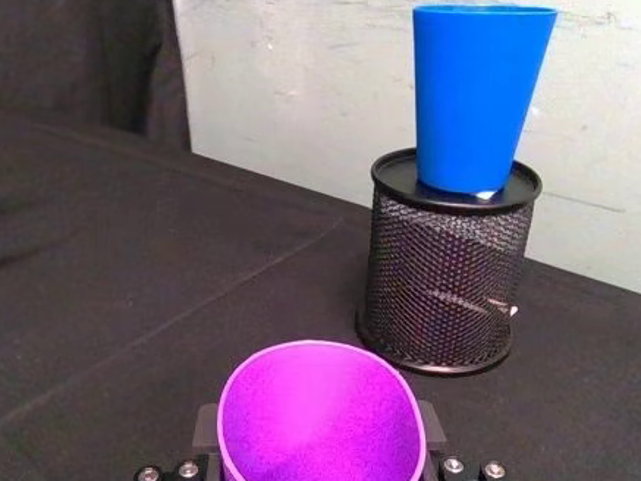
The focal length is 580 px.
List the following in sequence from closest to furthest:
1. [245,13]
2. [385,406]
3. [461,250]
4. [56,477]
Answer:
[385,406] → [56,477] → [461,250] → [245,13]

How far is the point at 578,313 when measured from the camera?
373 millimetres

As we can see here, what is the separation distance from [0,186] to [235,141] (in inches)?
20.30

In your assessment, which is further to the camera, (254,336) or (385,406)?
(254,336)

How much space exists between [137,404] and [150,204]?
0.853 ft

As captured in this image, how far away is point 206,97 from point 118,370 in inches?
31.10

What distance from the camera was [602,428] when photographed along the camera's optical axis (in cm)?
28.3

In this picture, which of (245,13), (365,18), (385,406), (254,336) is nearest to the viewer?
(385,406)

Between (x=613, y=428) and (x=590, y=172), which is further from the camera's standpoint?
(x=590, y=172)

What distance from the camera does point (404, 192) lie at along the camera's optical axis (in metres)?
0.280

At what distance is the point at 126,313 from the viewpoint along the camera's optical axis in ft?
1.148

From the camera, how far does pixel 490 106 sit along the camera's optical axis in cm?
26.2

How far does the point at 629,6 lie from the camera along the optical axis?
57.5 cm

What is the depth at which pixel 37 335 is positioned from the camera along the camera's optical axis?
12.81 inches

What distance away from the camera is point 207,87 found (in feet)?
3.289

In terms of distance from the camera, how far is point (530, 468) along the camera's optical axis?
25.9cm

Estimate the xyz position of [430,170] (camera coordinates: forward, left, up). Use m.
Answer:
(0.291, -0.054, 0.034)

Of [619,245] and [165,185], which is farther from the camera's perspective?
[619,245]

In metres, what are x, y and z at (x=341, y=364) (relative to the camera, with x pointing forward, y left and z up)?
(0.164, -0.006, -0.035)

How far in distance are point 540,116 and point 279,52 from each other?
40.0 centimetres

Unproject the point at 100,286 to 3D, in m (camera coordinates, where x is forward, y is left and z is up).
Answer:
(0.375, 0.147, -0.031)

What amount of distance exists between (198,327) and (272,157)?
65.1cm

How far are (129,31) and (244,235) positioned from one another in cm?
62.4
